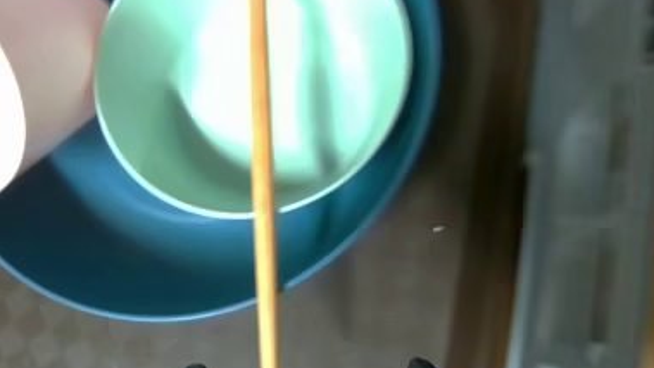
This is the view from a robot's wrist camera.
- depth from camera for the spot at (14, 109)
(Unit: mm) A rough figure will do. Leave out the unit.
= 174
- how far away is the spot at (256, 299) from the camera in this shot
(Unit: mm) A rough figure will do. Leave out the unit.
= 189
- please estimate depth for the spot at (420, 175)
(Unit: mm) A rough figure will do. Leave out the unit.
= 245
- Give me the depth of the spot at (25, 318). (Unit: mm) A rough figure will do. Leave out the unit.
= 246
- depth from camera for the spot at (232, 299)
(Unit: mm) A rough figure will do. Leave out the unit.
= 195
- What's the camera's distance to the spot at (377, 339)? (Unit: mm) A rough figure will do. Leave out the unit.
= 231
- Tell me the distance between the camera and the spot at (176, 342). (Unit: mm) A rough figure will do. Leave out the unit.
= 237
